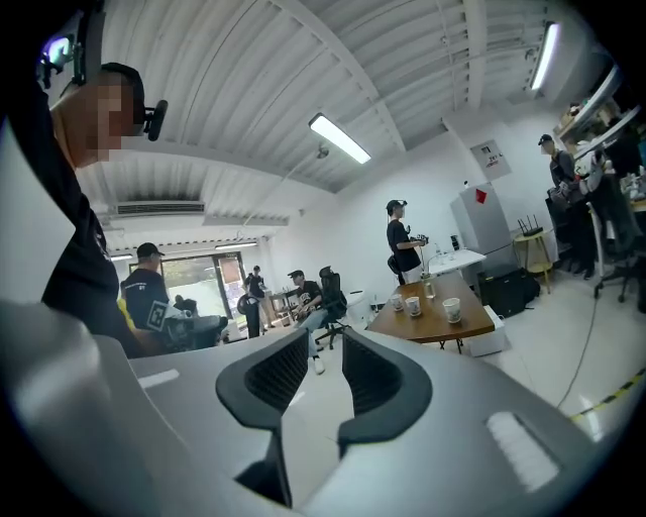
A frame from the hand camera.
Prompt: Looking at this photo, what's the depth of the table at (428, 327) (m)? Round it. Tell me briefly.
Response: About 0.6 m from the camera.

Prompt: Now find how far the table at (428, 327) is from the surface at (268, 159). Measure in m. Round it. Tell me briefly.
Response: Around 2.6 m, point to point.

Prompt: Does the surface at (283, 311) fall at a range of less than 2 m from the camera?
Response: No

